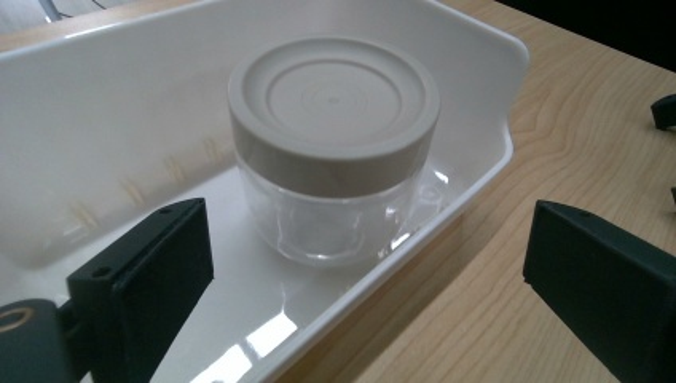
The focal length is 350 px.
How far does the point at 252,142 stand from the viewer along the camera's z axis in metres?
0.115

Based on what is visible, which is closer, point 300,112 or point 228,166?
point 300,112

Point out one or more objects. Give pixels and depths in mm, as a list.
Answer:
- broad beige screw-type lid (334, 104): 132 mm
- white tray (496, 96): 174 mm

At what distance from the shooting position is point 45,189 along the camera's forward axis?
16.1 centimetres

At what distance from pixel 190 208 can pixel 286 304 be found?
0.099m

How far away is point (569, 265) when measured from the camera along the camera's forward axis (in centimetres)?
7.8

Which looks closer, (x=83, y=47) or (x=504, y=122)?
(x=83, y=47)

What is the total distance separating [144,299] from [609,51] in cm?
45.2

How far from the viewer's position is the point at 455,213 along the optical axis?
0.485 ft

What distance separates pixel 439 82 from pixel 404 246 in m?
0.111

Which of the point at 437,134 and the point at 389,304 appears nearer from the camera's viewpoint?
the point at 389,304

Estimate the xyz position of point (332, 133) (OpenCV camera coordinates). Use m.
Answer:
(-0.001, -0.020, 0.122)

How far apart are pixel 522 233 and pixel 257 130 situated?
166mm

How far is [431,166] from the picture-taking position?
224 mm

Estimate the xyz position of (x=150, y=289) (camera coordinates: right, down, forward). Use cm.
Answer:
(-3.6, 1.9, 6.7)

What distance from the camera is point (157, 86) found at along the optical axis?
6.71 inches

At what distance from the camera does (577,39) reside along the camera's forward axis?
1.184 ft

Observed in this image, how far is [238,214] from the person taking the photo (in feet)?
0.645
